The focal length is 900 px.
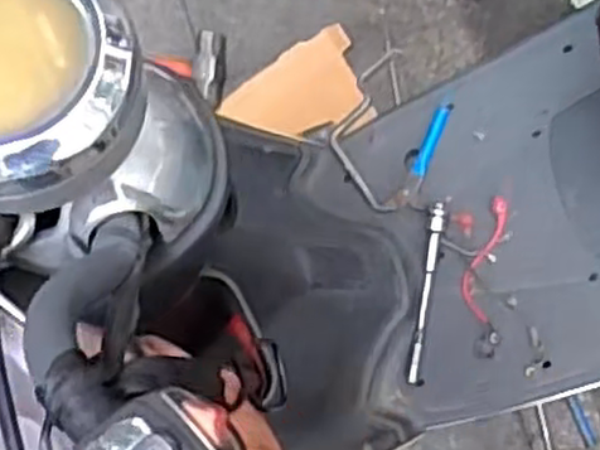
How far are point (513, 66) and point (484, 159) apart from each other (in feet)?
0.380

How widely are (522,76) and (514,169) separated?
0.367ft

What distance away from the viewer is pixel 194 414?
1.150ft

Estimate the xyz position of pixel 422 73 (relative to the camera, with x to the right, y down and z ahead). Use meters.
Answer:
(0.188, -0.230, 1.379)

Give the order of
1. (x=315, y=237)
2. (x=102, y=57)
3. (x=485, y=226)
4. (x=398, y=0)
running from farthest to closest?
1. (x=398, y=0)
2. (x=485, y=226)
3. (x=315, y=237)
4. (x=102, y=57)

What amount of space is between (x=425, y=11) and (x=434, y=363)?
61.9 cm

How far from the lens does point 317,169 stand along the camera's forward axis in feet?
3.592

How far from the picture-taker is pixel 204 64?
1.463 m

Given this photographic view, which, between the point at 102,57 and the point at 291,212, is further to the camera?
the point at 291,212

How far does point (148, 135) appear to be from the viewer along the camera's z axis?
1.675 feet

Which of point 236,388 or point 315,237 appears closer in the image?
point 236,388

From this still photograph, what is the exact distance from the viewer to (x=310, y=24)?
144.3 centimetres

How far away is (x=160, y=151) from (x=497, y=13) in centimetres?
97.1

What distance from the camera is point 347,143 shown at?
1.092 metres

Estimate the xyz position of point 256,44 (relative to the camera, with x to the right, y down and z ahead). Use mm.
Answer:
(-64, -283, 1472)

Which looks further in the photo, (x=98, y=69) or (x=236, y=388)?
(x=236, y=388)

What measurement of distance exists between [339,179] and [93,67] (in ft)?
2.279

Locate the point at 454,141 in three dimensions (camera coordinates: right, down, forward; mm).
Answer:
(179, -96, 1039)

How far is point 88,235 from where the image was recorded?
0.475m

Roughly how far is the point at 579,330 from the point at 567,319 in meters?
0.018

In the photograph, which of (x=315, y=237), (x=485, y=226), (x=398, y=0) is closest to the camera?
(x=315, y=237)

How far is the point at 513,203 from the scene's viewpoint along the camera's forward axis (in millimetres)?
997

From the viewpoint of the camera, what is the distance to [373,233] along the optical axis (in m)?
1.035
